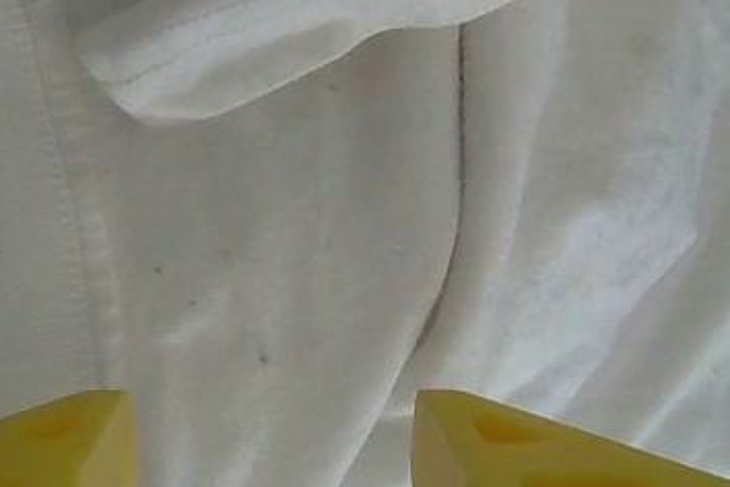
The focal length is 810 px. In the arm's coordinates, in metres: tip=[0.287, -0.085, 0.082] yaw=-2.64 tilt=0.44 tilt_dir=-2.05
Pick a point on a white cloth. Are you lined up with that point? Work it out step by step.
White cloth: at (514, 87)
Where the gripper would land: (151, 260)
Gap right in the picture ~ 0.074 m
Gap up in the picture ~ 0.029 m
Picture right, in the arm's axes = (cos(yaw), sin(yaw)) = (cos(-2.64), sin(-2.64)) = (-0.877, -0.481)
Picture up, in the arm's axes = (-sin(yaw), cos(yaw)) = (0.481, -0.877)
Move = gap right * picture right + gap up * picture up = 0.074 * (-0.877, -0.481) + 0.029 * (0.481, -0.877) = (-0.051, -0.061) m
Goal = tip + move = (0.287, -0.085) + (-0.051, -0.061) = (0.236, -0.146) m
Distance to move = sqrt((-0.051)**2 + (-0.061)**2) = 0.080 m
Lined up (within 0.02 m)? 0.080 >= 0.02, so no
